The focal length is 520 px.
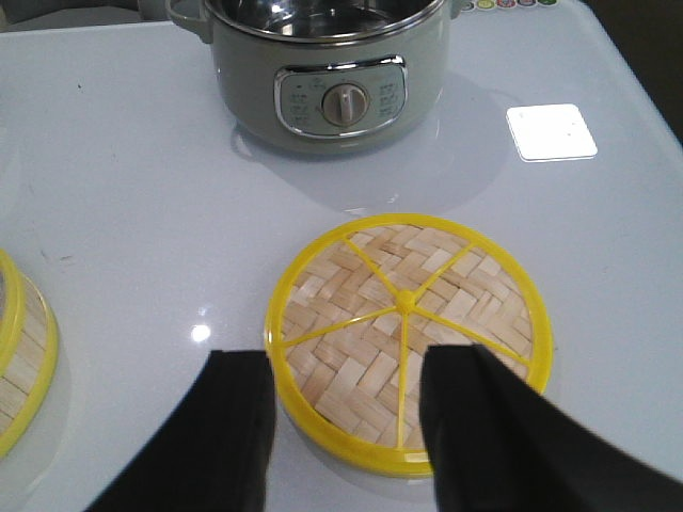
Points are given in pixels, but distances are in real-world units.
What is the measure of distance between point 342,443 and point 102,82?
532mm

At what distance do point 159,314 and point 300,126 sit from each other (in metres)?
0.210

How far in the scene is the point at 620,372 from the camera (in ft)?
1.324

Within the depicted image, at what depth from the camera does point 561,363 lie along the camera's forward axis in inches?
16.12

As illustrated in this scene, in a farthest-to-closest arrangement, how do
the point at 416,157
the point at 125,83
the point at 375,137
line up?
the point at 125,83, the point at 416,157, the point at 375,137

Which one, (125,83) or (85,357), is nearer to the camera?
(85,357)

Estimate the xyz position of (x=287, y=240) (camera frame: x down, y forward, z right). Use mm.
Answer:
(-3, 492, -47)

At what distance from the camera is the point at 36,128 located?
1.975 feet

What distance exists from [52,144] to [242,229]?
257 mm

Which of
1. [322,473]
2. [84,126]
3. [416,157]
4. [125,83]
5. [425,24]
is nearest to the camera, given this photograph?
[322,473]

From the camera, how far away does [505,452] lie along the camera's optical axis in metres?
0.082

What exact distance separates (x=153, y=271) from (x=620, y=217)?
1.424ft

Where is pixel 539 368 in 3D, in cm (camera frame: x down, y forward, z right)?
(9.1, 38.6, 14.7)

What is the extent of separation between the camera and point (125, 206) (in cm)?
52.5

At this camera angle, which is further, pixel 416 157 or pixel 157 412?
pixel 416 157

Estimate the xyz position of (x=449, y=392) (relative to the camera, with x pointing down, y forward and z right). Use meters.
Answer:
(0.027, 0.097, 0.021)

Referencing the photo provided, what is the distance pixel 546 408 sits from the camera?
8.5 centimetres

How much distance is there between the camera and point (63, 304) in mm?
457

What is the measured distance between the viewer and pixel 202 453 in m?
0.078

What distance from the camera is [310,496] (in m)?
0.358

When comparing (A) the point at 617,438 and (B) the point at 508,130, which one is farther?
(B) the point at 508,130

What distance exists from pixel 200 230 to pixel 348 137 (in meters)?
0.168

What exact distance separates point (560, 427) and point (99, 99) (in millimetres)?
667
